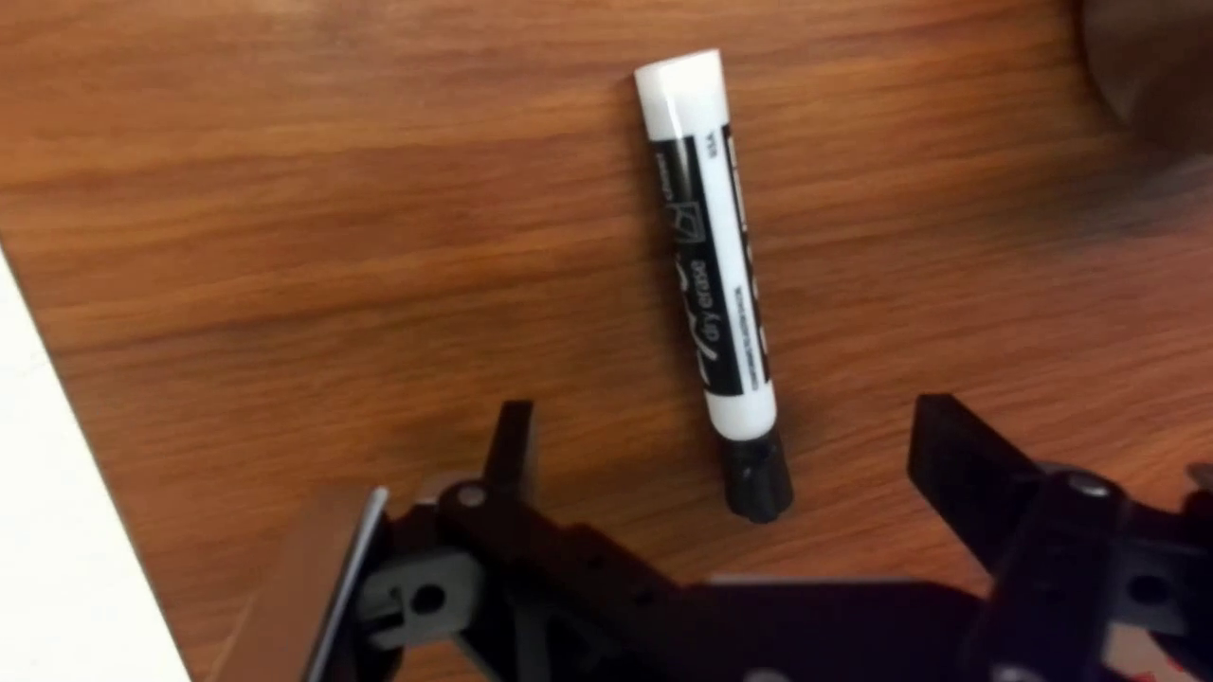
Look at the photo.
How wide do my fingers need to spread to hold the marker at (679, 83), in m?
~0.016 m.
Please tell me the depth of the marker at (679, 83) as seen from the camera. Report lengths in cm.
~13.5 cm.
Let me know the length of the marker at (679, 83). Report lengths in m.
~0.111 m.
